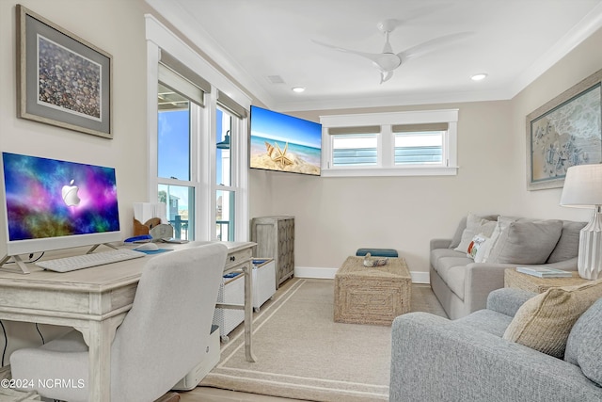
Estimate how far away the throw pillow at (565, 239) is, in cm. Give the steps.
Edges: (585, 222), (546, 263)
True span ~ 41.9 cm
Span in the image = sqrt((585 - 546)**2 + (263 - 222)**2) = 57 px
Focal length ~ 360 px
Distance from the camera = focal length * true span / span in the image = 360 * 41.9 / 57 = 264.6 cm
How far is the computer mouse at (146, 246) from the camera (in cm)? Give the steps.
Edges: (134, 248), (158, 248)
True span ~ 12.5 cm
Span in the image = 158 - 134 = 24 px
Distance from the camera = focal length * true span / span in the image = 360 * 12.5 / 24 = 187.5 cm
